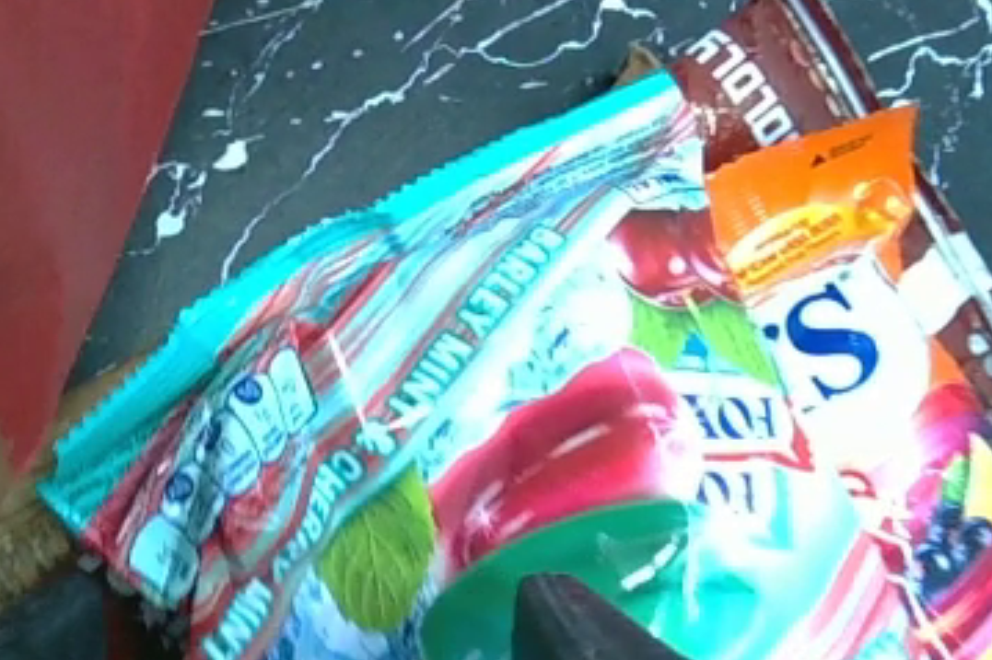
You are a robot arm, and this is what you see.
forward end effector travel left to the packet located at [775, 75]: 11.5 centimetres
the packet located at [775, 75] left-right offset relative to the gripper: Right by 9.1 centimetres
